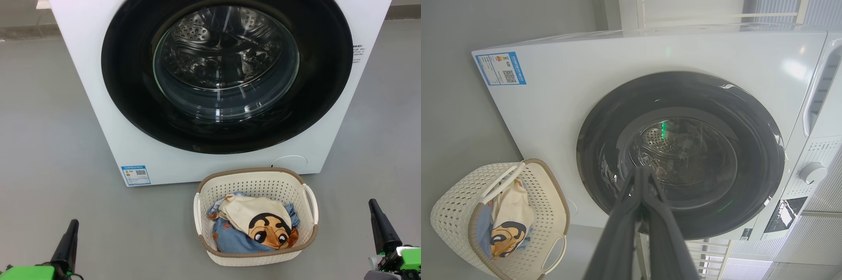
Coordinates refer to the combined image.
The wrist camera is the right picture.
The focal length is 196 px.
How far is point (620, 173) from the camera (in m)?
0.49
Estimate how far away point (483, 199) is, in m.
0.32
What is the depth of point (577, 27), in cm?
78.7
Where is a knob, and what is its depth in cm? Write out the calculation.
Pixel: (812, 173)
Endpoints: (804, 181), (821, 164)
Size in the image = sqrt((821 - 804)**2 + (181 - 164)**2) = 24 px
Real size ~ 5.0 cm
Depth = focal length * real size / size in the image = 196 * 5.0 / 24 = 40.8 cm
